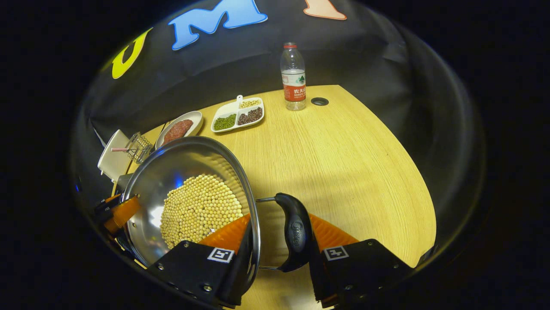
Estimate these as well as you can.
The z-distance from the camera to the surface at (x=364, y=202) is 7.2 in.
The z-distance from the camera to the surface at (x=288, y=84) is 11.8 in.
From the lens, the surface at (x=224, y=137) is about 13.6 in away.
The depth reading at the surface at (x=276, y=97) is 17.1 in.
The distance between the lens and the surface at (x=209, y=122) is 16.1 in.
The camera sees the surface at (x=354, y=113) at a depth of 12.8 in.
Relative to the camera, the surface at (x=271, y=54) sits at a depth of 13.2 in.
